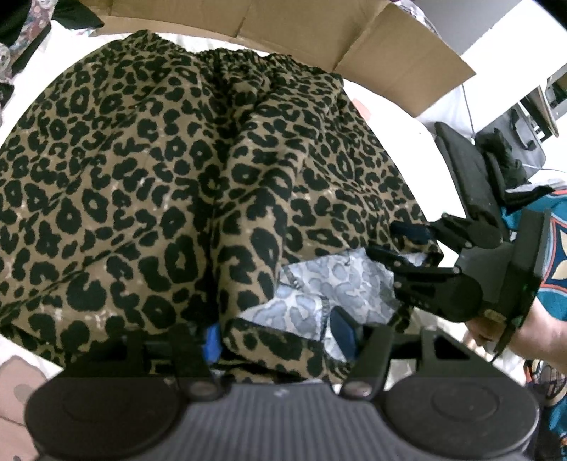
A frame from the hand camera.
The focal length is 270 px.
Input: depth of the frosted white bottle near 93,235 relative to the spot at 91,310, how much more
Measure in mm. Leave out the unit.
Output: no frosted white bottle in this image
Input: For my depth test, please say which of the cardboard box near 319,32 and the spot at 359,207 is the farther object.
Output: cardboard box near 319,32
